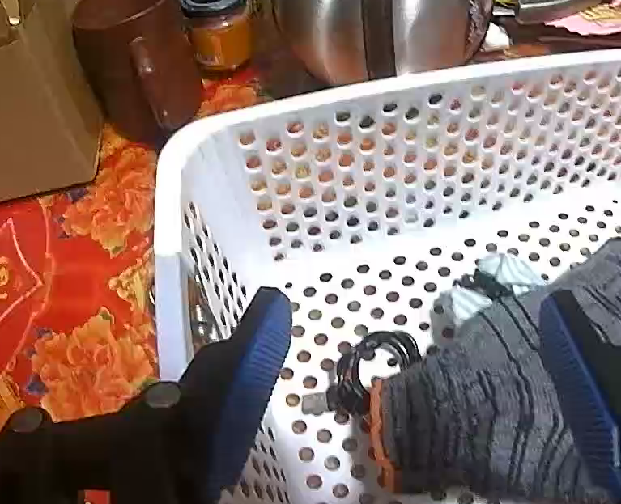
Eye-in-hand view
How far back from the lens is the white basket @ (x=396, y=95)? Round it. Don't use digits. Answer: Twenty-two centimetres.
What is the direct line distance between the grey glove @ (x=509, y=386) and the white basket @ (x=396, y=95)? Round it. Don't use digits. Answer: Fourteen centimetres.
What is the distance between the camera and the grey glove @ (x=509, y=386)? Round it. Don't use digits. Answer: Eighteen centimetres.
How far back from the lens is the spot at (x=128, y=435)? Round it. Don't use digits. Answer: Eight centimetres.
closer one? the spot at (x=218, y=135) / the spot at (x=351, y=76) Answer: The spot at (x=218, y=135).
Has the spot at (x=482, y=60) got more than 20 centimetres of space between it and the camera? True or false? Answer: True.
